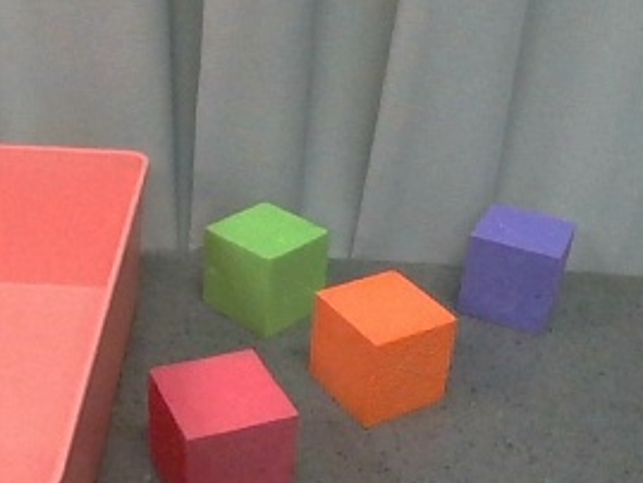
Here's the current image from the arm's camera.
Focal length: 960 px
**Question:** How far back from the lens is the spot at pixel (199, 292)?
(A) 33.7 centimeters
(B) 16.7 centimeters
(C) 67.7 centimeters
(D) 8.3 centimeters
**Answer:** C

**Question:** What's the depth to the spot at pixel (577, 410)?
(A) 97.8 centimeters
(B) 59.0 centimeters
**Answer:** B

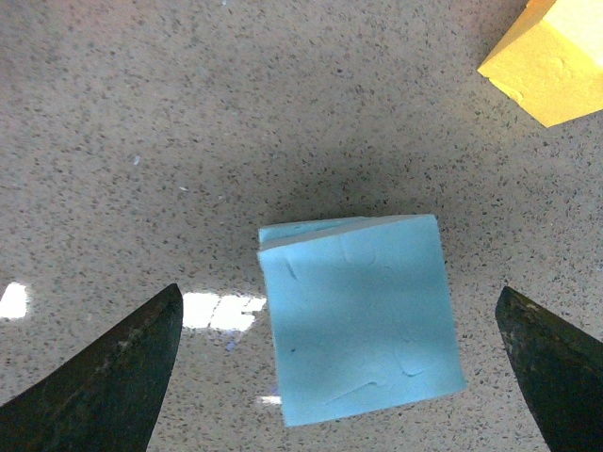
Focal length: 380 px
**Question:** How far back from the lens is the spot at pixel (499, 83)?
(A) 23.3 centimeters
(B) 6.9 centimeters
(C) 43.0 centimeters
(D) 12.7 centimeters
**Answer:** A

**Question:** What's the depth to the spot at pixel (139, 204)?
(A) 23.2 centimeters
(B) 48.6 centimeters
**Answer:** A

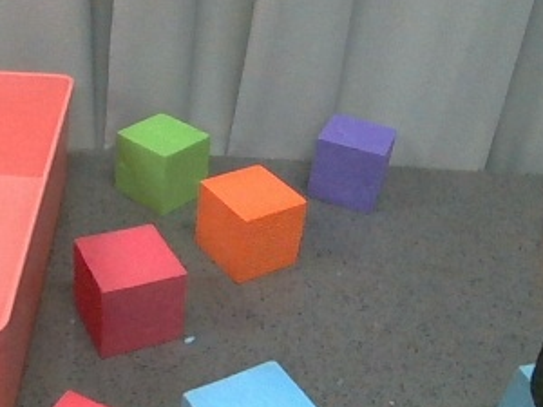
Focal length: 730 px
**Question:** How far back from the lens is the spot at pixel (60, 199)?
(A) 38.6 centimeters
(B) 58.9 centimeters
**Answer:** B

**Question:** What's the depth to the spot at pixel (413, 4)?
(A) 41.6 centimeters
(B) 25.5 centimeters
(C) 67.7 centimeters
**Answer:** C

